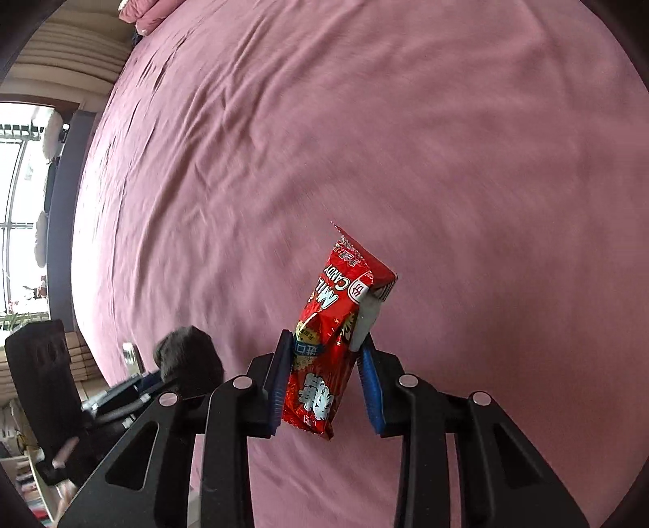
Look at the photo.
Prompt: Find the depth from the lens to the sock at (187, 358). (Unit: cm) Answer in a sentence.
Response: The distance between the lens and the sock at (187, 358) is 15 centimetres.

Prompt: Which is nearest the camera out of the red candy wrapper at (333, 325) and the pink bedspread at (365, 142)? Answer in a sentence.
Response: Looking at the red candy wrapper at (333, 325) and the pink bedspread at (365, 142), the camera sits closer to the red candy wrapper.

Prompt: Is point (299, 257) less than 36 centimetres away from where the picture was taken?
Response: yes

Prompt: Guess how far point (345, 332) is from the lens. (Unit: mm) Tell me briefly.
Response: The z-distance from the camera to point (345, 332) is 101 millimetres.

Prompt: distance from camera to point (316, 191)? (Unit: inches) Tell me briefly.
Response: Point (316, 191) lies at roughly 7 inches from the camera.

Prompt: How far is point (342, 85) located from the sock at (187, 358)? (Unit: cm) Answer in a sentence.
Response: The distance separating point (342, 85) and the sock at (187, 358) is roughly 23 centimetres.

